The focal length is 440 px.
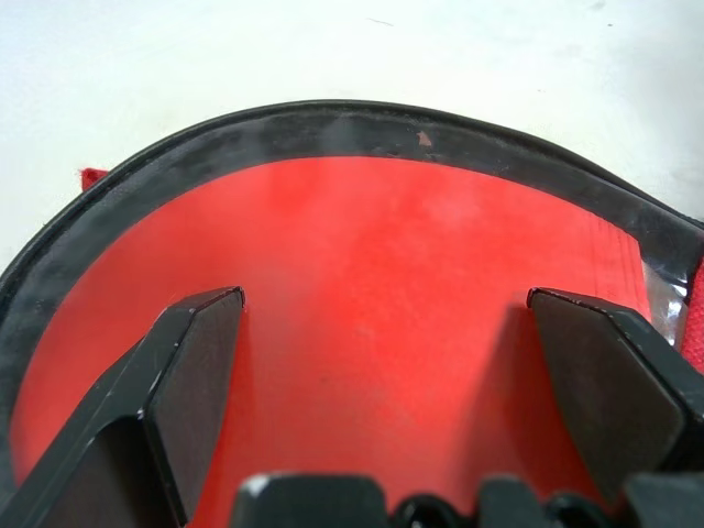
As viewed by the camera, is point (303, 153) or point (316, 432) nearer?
point (316, 432)

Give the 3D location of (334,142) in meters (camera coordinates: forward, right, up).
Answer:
(0.133, -0.005, 0.038)

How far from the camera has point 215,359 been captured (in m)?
0.08

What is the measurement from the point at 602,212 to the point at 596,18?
120 mm

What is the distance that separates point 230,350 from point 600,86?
0.561ft

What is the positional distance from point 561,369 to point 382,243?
5.2 cm

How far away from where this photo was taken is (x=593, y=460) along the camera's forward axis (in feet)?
0.25

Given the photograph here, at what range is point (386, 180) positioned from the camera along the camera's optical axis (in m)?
0.13

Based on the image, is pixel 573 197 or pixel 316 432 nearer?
pixel 316 432

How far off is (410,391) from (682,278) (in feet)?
0.27

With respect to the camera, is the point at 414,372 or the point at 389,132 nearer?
the point at 414,372

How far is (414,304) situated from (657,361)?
53 mm

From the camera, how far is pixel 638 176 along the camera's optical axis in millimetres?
150

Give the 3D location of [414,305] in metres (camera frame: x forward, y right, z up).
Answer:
(0.107, 0.015, -0.010)

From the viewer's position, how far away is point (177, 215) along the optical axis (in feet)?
0.39

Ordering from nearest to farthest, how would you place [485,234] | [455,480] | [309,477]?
1. [309,477]
2. [455,480]
3. [485,234]

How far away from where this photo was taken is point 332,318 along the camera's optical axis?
105 millimetres

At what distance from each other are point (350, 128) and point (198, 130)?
0.05 meters

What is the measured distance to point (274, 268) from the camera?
11.2 cm

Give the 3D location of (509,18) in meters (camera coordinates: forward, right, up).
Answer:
(0.190, 0.070, 0.110)

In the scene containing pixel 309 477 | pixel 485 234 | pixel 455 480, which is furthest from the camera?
pixel 485 234

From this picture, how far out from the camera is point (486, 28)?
0.19m

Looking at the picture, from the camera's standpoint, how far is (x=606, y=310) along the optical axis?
76 mm
